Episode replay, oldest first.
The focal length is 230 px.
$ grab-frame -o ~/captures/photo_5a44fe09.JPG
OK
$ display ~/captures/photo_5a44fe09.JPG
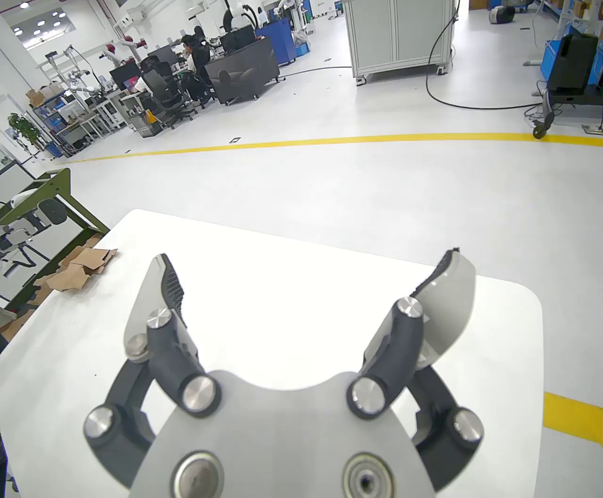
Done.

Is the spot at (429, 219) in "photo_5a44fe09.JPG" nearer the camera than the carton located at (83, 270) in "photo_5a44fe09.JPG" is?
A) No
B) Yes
A
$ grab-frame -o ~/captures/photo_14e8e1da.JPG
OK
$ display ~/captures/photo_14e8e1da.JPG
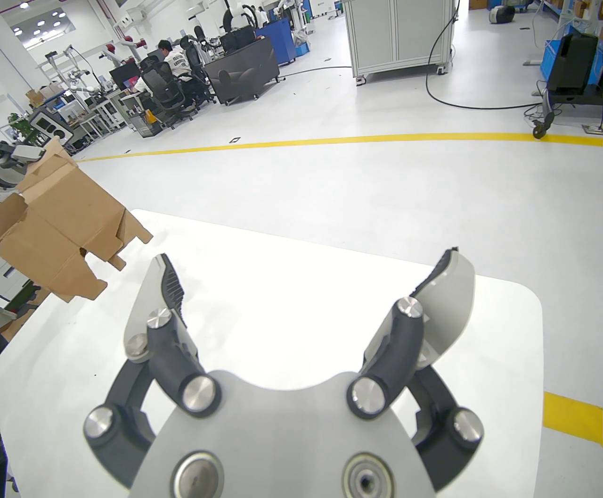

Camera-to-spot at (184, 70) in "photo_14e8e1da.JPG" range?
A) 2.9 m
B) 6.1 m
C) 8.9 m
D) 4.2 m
A
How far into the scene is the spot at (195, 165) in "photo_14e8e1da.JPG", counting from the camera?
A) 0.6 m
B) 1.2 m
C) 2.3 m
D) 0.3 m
C
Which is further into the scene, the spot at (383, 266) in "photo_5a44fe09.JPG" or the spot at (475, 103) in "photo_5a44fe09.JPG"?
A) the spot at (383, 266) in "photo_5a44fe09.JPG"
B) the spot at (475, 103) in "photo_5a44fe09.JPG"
B
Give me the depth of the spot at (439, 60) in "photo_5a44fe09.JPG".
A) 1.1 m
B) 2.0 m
B
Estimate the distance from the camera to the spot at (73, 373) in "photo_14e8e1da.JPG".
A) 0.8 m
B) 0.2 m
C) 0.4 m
C
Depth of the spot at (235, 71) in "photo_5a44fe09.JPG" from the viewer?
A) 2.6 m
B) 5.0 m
A
